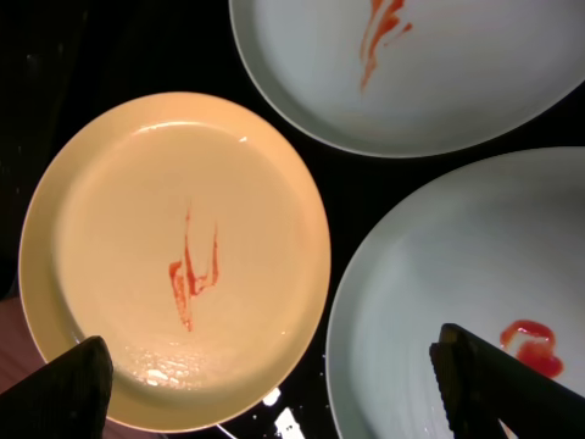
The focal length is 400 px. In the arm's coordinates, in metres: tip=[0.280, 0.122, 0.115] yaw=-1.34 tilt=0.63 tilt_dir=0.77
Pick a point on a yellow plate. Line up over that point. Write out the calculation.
Yellow plate: at (174, 257)
Where the gripper would land: (337, 311)
Gap right in the image: about -0.097 m
Gap up in the image: about 0.025 m
Image right, in the arm's axes = (cos(yaw), sin(yaw)) = (cos(-1.34), sin(-1.34)) = (0.229, -0.973)
Image up, in the arm's axes = (-sin(yaw), cos(yaw)) = (0.973, 0.229)
Move = gap right * image right + gap up * image up = -0.097 * (0.229, -0.973) + 0.025 * (0.973, 0.229) = (0.002, 0.100) m
Goal = tip + move = (0.280, 0.122) + (0.002, 0.100) = (0.282, 0.222) m
Distance to move = sqrt(0.002^2 + 0.100^2) = 0.100 m
Lined up before the move (within 0.02 m)? 0.100 >= 0.02, so no
